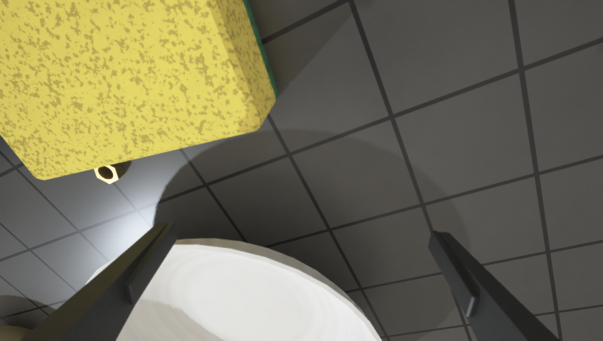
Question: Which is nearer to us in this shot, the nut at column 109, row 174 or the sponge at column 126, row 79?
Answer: the sponge

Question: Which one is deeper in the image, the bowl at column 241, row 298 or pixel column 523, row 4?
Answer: the bowl at column 241, row 298

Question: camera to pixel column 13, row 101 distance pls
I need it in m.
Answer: 0.124 m

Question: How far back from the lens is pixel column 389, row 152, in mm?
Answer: 155 mm

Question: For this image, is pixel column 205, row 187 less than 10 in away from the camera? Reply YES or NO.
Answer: YES

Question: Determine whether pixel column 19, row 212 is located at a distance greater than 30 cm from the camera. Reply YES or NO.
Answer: NO

